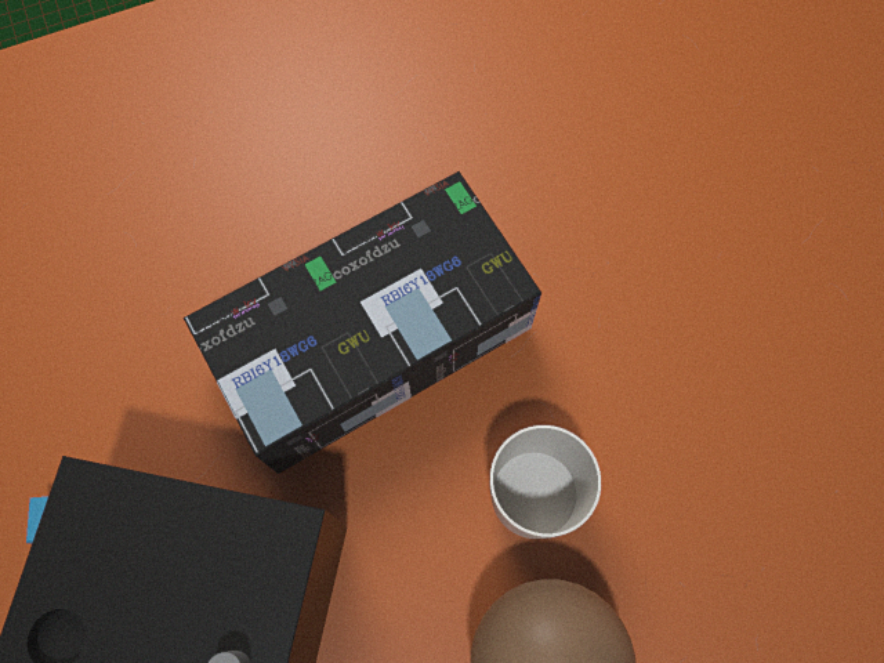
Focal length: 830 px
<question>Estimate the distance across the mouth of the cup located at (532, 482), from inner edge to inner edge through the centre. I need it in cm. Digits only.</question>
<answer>4.4</answer>
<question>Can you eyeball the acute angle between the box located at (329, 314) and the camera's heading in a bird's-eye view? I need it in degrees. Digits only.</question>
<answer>60</answer>
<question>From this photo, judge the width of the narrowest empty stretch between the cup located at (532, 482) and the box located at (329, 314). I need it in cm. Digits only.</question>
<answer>4.7</answer>
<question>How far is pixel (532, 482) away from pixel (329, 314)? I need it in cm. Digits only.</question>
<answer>12.3</answer>
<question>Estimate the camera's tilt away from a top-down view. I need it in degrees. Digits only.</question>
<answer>19</answer>
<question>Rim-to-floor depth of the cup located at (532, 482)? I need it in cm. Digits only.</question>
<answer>4.4</answer>
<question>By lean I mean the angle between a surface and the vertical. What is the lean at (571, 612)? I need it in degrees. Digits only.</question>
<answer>51</answer>
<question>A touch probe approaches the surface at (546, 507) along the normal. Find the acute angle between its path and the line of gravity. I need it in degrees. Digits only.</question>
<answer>0</answer>
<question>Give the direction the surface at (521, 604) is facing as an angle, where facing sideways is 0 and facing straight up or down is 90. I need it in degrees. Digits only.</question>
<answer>35</answer>
